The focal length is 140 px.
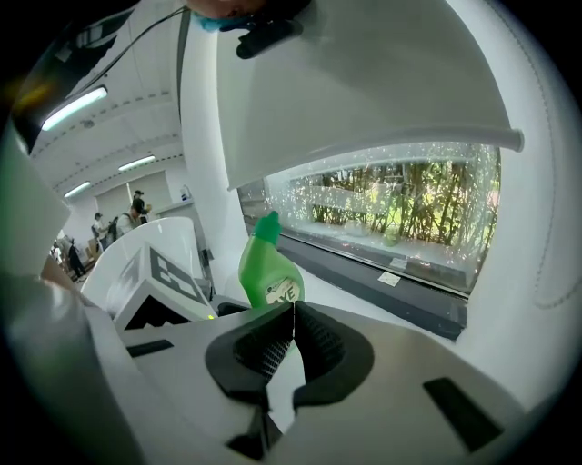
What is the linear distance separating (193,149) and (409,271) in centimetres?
95.0

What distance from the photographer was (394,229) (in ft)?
1.126

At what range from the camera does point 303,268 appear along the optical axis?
0.458 m

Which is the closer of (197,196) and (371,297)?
(371,297)

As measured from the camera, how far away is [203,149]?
543 millimetres

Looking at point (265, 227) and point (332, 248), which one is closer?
point (265, 227)

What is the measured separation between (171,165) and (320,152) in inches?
148.47

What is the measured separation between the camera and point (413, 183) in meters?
0.259

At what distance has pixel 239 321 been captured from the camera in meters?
0.070

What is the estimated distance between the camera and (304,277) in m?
0.421

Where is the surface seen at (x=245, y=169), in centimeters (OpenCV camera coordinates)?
(-15.0, -21.0, 41.1)

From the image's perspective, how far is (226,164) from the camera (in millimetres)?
589

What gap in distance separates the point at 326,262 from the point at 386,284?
0.562ft

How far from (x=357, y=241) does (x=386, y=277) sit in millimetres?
176

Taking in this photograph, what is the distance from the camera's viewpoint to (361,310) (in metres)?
0.265

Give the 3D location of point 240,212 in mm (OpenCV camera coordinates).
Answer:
(-279, -117, 713)

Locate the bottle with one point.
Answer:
[270,273]

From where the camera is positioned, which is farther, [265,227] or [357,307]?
[357,307]
